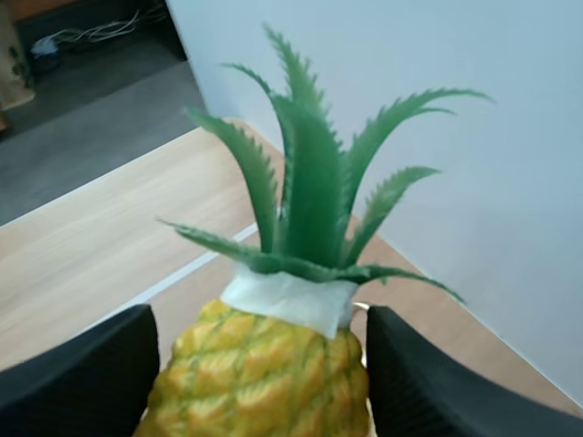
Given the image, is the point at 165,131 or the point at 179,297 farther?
the point at 165,131

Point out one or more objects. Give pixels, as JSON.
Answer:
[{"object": "green crown", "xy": [309, 191]}]

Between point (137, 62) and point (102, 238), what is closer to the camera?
point (102, 238)

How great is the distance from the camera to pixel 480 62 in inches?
9.39

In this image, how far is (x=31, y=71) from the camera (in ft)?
6.973

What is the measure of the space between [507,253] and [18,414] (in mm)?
318

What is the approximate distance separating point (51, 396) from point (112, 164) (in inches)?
66.89

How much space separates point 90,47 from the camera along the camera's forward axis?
90.52 inches

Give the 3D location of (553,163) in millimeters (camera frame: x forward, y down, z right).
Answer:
(235, -31, 149)

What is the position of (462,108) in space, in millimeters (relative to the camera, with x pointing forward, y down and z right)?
(270, -71, 111)

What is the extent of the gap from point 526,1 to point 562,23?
2.1 cm

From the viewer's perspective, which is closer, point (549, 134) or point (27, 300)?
point (549, 134)

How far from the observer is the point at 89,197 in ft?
1.890

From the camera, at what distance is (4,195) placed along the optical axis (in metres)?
1.603

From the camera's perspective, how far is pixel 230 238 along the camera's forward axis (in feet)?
1.641

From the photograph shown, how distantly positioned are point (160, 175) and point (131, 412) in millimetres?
510

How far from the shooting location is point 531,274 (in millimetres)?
303

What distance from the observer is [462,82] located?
25.7 centimetres
